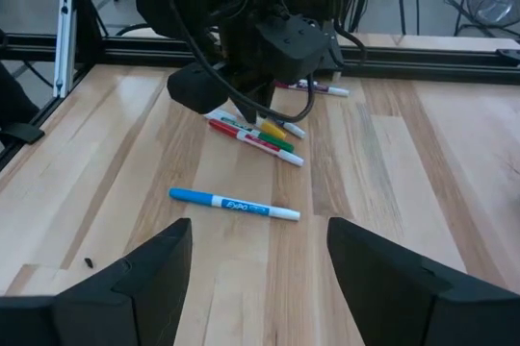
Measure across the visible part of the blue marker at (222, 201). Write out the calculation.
Real size ≈ 13.4 cm
Edge pixels: (170, 191), (298, 217)
Size in pixels = √((298 − 170)² + (217 − 191)²) = 131 px
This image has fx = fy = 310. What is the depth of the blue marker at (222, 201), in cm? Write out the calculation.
Depth = focal length × real size ÷ size in pixels = 310 × 13.4 ÷ 131 = 31.7 cm
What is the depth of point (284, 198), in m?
0.33
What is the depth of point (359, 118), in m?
0.43
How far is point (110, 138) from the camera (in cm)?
40.6
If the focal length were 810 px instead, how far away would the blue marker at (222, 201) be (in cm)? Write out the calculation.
Depth = focal length × real size ÷ size in pixels = 810 × 13.4 ÷ 131 = 82.9 cm
